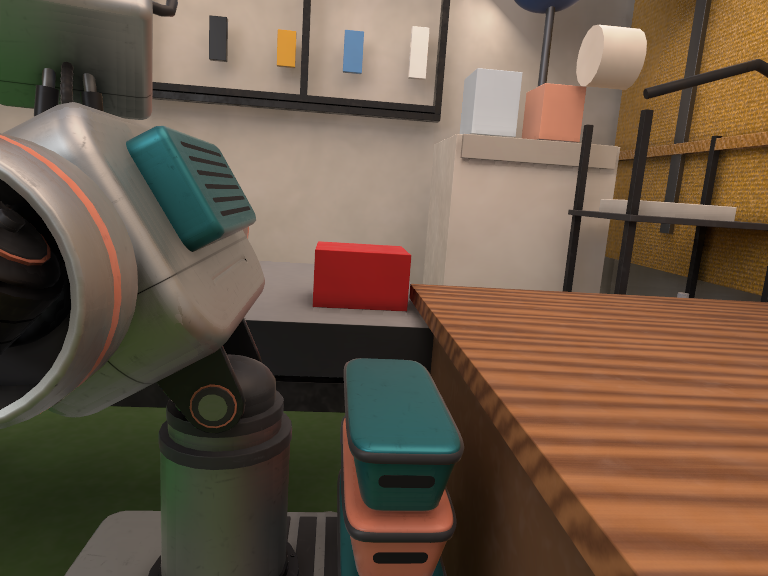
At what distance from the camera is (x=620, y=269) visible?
4.944 ft

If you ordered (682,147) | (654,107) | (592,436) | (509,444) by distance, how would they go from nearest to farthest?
(592,436)
(509,444)
(682,147)
(654,107)

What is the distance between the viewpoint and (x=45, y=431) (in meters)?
2.225

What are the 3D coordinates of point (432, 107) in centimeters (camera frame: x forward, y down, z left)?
(241.0, -82.2, -22.1)

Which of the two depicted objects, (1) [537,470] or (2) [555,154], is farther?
(2) [555,154]

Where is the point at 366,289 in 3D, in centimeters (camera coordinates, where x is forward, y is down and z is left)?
(127.4, 0.4, 4.2)

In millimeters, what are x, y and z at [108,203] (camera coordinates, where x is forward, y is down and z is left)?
(386, -62, 201)

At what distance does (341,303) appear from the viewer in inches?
50.21

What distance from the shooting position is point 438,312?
1.078 metres

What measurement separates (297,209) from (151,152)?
207.7cm

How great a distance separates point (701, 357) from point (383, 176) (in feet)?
6.163

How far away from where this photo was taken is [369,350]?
45.15 inches

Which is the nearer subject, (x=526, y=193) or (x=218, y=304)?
(x=218, y=304)

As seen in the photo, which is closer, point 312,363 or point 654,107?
point 312,363

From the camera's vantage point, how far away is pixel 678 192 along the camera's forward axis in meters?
2.025

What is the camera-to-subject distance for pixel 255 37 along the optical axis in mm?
2393

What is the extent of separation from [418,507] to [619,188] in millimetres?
2274

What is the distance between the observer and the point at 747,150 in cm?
170.2

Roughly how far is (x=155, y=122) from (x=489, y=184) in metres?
1.567

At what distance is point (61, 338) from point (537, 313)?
0.926 meters

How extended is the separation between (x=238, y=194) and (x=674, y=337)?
0.831 m

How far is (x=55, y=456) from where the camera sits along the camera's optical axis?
6.682ft

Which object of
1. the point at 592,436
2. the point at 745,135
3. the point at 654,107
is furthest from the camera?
the point at 654,107
